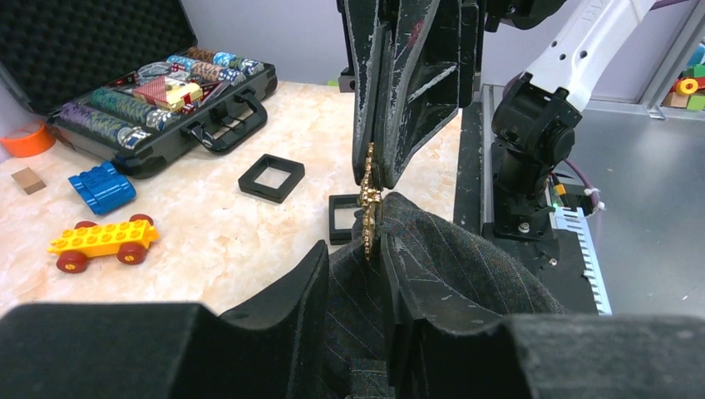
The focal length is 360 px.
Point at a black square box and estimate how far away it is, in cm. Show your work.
Location: (275, 194)
Edges: (247, 169), (295, 185)
Span in the image = √((295 − 247)² + (185 − 169)²) = 51 px
Actual span ≈ 7.6 cm
Distance from the camera = focal length × actual span ÷ span in the image = 360 × 7.6 ÷ 51 = 53.6 cm
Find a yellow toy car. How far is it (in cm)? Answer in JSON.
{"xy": [123, 238], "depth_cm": 41.6}
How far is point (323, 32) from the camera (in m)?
0.745
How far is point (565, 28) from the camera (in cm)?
38.2
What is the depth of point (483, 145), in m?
0.588
